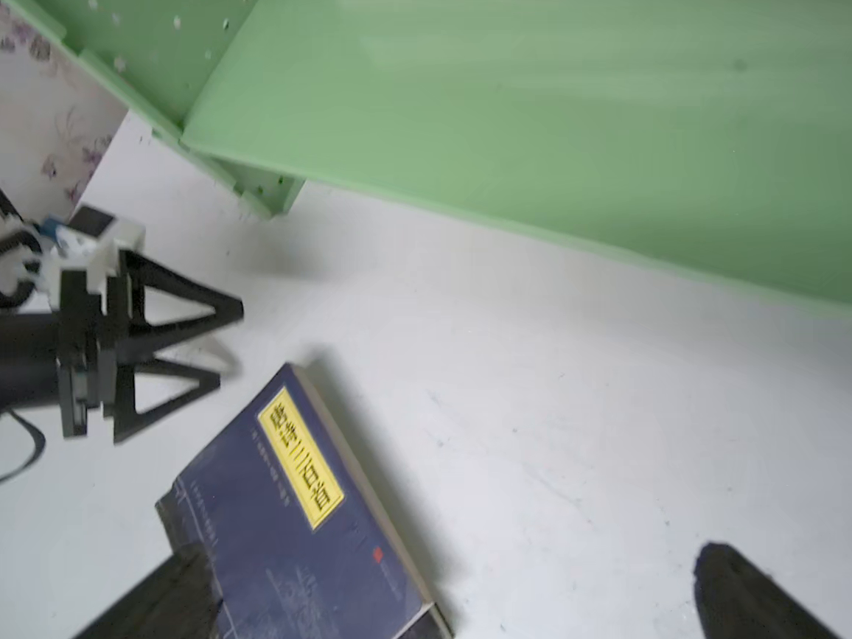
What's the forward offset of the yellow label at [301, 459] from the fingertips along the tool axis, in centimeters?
Close to 20.3 centimeters.
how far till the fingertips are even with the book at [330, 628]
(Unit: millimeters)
About 124 millimeters.
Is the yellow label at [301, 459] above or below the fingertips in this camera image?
In the camera image, the yellow label at [301, 459] is above the fingertips.
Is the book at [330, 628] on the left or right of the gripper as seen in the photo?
Left, judging by the image.
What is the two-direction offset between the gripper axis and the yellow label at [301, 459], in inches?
It's 4.2 inches to the left and 6.8 inches down.
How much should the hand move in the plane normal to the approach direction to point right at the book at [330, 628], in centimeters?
The sideways and vertical offset from the gripper's axis to the book at [330, 628] is 7.3 centimeters to the left and 22.6 centimeters down.
